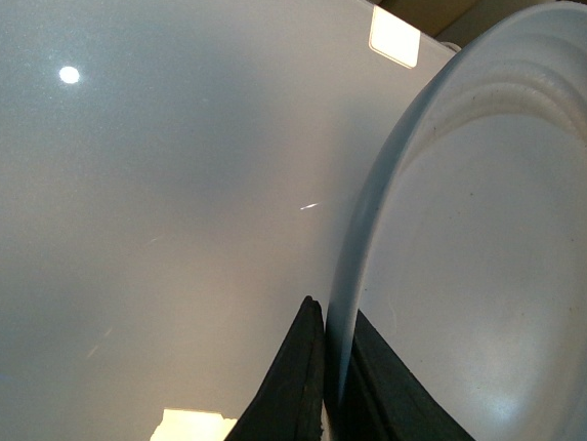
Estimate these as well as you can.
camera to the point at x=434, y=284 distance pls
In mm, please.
approximately 129 mm

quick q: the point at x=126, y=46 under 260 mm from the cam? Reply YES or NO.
NO

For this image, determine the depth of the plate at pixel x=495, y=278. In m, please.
approximately 0.145 m

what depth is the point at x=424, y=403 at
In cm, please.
approximately 6.7 cm

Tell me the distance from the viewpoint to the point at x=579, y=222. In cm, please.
approximately 17.1 cm

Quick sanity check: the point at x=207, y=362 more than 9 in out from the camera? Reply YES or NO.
YES

